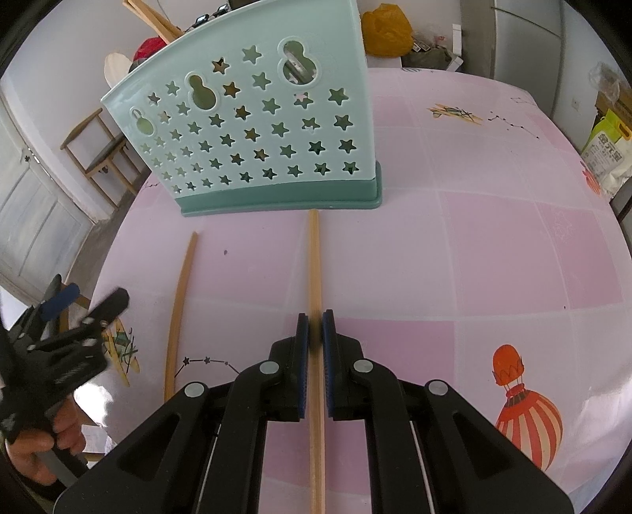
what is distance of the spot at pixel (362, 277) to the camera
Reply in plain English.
Roughly 139 millimeters.
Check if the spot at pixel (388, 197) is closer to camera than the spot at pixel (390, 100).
Yes.
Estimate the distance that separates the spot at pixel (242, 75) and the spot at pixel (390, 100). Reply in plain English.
Roughly 236 millimeters in a straight line.
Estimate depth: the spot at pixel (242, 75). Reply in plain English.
93 millimeters.
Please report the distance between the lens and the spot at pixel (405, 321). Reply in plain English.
Estimated at 120 millimeters.
